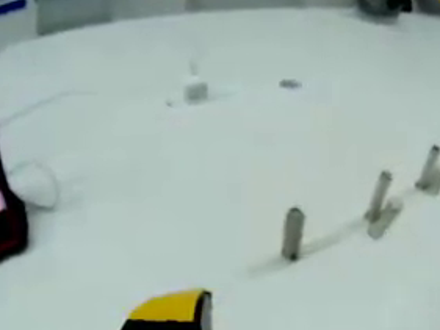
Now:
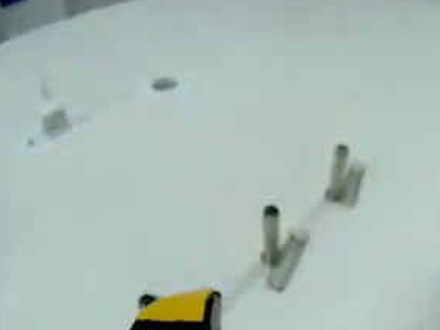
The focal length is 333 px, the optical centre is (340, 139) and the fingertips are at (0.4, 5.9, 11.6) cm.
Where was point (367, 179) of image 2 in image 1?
out of view
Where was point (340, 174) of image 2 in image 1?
[429, 170]
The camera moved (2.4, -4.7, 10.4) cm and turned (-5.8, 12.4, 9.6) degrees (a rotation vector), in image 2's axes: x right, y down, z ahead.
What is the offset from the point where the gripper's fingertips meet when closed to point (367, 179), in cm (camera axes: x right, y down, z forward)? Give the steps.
Match in image 1: out of view, so can't triangulate
Estimated depth: about 33.6 cm
Right of the camera = (x - centre x) * depth / focal length = (367 - 340) * 33.6 / 333 = 2.7 cm
Down from the camera = (y - centre y) * depth / focal length = (179 - 139) * 33.6 / 333 = 4.0 cm
Offset = (right, down, depth) - fingertips = (2.7, 4.0, 33.6) - (0.4, 5.9, 11.6) = (2.3, -1.9, 22.0) cm
Between the fingers? no
